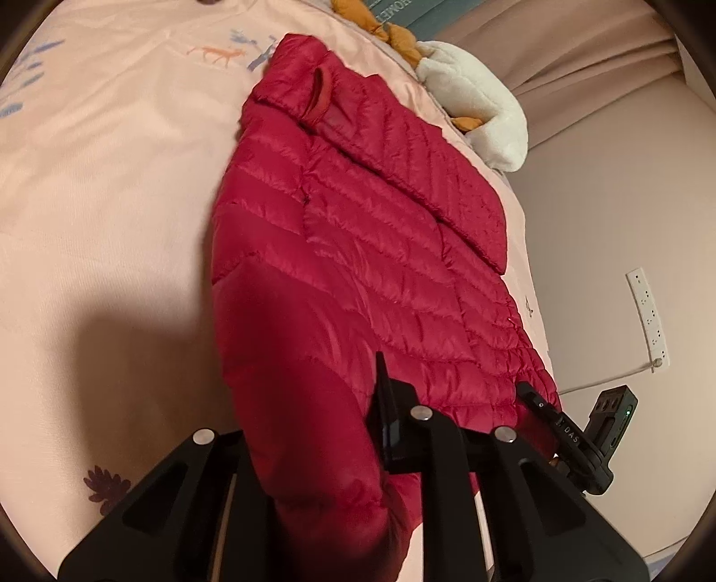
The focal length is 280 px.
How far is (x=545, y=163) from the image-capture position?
1.158 meters

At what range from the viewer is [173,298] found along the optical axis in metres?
0.113

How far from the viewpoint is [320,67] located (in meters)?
0.210

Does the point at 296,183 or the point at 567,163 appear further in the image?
the point at 567,163

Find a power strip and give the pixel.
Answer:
(646,323)

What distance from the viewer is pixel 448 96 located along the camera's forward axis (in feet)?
1.948

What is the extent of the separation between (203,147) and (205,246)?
80 millimetres

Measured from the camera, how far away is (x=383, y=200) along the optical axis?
0.730ft

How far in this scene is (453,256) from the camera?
0.263 m

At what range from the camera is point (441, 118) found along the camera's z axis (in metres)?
0.514

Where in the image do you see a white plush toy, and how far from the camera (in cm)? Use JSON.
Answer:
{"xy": [474, 112], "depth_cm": 59.9}

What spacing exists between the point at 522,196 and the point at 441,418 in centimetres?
158.9

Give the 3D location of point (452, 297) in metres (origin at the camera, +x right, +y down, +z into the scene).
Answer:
(0.084, 0.005, 0.226)

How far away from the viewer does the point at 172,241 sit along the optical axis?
0.403 feet

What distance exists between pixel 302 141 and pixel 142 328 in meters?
0.169

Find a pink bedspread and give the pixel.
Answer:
(112,178)

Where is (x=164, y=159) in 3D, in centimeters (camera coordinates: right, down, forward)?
(-12.2, -8.5, 13.1)

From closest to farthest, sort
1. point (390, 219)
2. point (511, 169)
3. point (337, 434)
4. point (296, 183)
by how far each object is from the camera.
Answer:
point (337, 434)
point (296, 183)
point (390, 219)
point (511, 169)

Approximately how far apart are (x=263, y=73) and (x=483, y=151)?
63.5 cm

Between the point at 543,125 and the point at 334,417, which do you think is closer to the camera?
the point at 334,417
